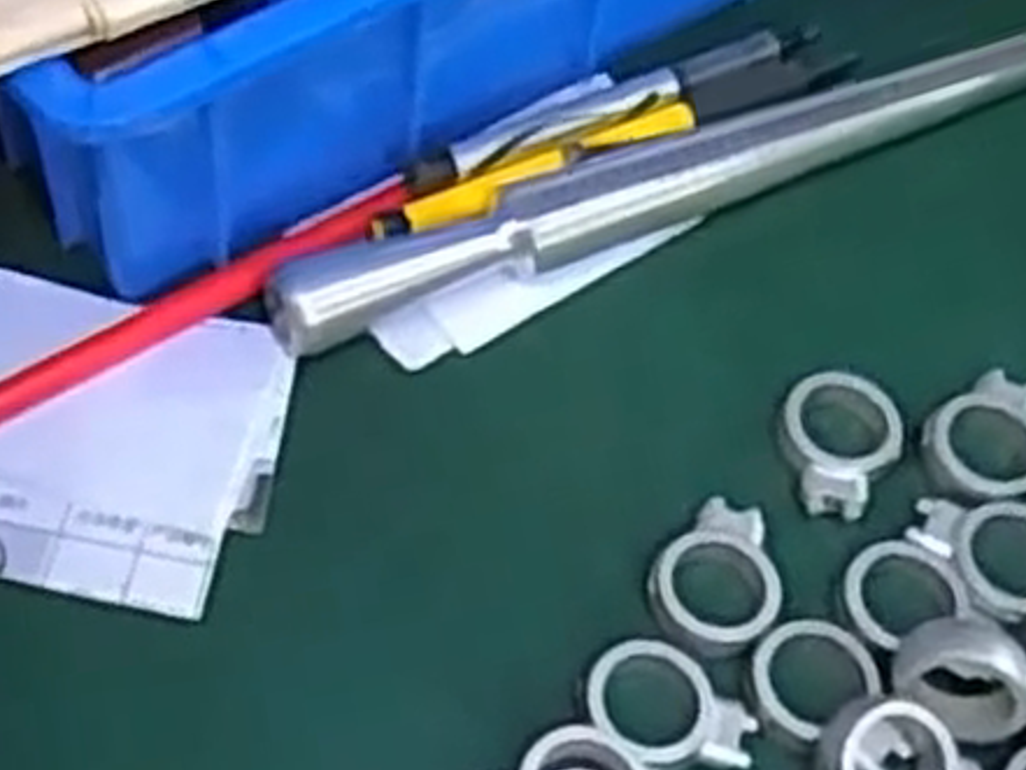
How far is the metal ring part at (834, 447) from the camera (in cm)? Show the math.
Edge pixels: (842, 371), (842, 522)
Physical size ≈ 3.4 cm
Size in pixels = 522 - 371 = 151 px
Focal length ≈ 1710 px
Depth = focal length × physical size / size in pixels = 1710 × 3.4 / 151 = 38.5 cm
